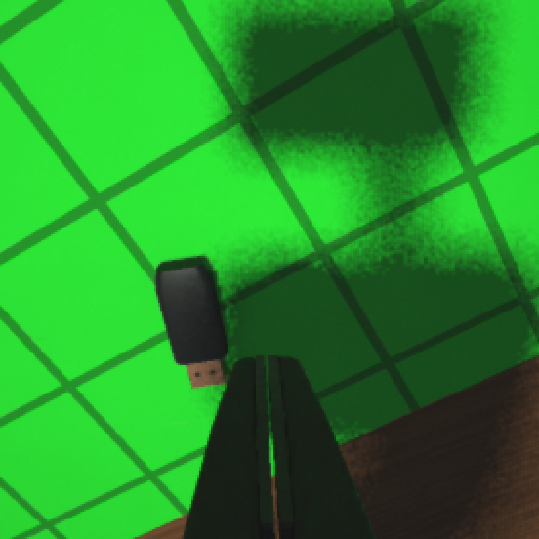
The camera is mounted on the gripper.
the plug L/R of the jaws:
left
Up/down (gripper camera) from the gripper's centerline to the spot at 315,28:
up
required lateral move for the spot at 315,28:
right
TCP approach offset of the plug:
6 cm
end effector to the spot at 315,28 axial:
7 cm
